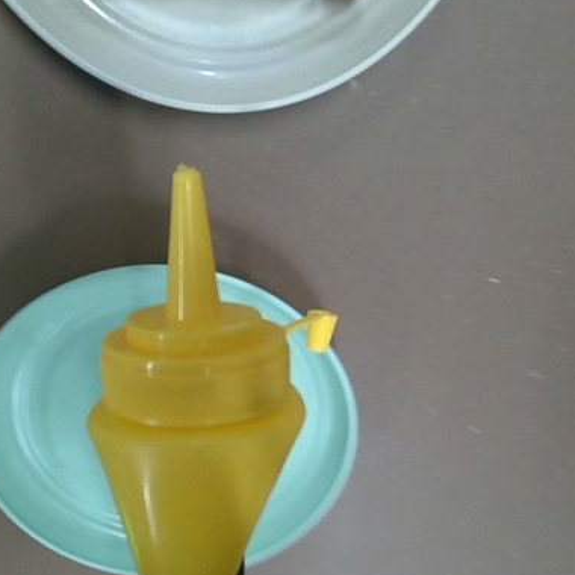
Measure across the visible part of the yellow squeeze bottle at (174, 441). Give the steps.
Real size ≈ 3.8 cm
Edges: (90, 414), (277, 475)
Size in the image = √((277 − 90)² + (475 − 414)²) = 197 px
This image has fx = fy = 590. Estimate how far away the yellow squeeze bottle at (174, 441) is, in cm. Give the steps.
Distance from the camera = focal length × real size / size in the image = 590 × 3.8 / 197 = 11.4 cm
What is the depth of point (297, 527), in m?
0.339
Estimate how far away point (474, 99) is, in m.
0.258
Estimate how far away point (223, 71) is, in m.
0.231
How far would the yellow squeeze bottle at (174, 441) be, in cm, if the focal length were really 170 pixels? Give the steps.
Distance from the camera = focal length × real size / size in the image = 170 × 3.8 / 197 = 3.3 cm
